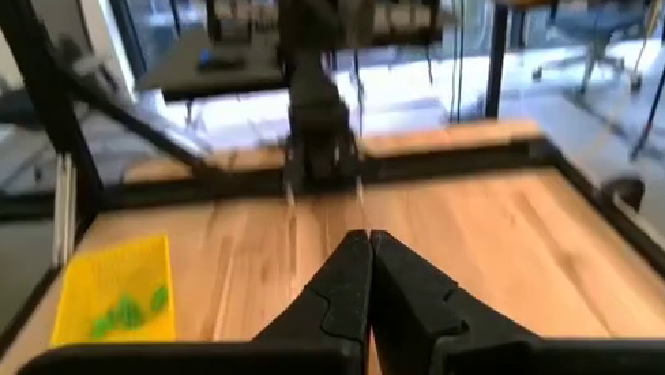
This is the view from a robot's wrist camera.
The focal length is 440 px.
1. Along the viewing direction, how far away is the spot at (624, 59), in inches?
122.4 inches.
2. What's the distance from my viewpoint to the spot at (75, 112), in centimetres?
60.5 centimetres.
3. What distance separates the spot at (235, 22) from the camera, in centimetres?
34.3 centimetres.
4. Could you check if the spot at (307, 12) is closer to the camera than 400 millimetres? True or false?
True.
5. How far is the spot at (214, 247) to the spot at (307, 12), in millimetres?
378 millimetres.
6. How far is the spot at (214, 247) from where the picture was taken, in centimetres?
60.0 centimetres.
